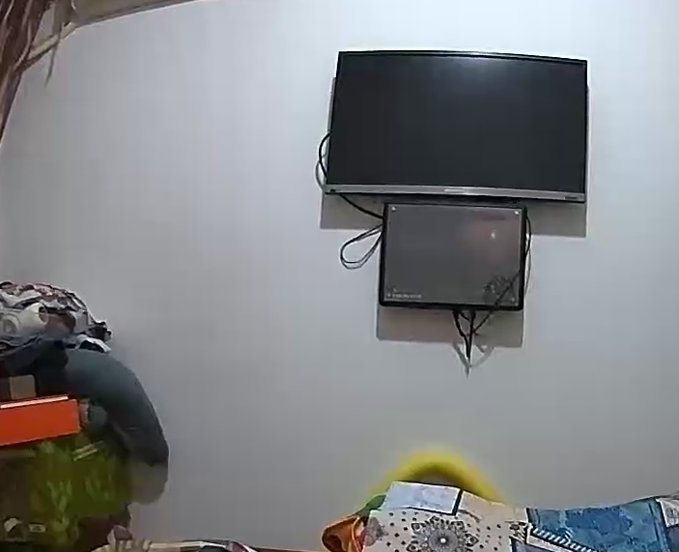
please estimate depth for pixel (x=406, y=262) 1.63 m.
Is pixel (x=417, y=272) less than 1.2 m out from the lens? Write 1 for yes and 0 for no. 0
Compute the norm of the vector from pixel (x=554, y=159) to pixel (x=417, y=272). 0.50 m.
How much distance separates the camera from pixel (x=501, y=64)? 1.62 m.
Distance of pixel (x=554, y=159) from the lens? 1.57 m.
How much distance separates the camera from pixel (x=628, y=389)? 1.54 m.
What depth does the camera see pixel (x=266, y=198) at? 1.80 m.
What's the 3D distance pixel (x=628, y=389) to pixel (x=266, y=198)? 1.22 m.
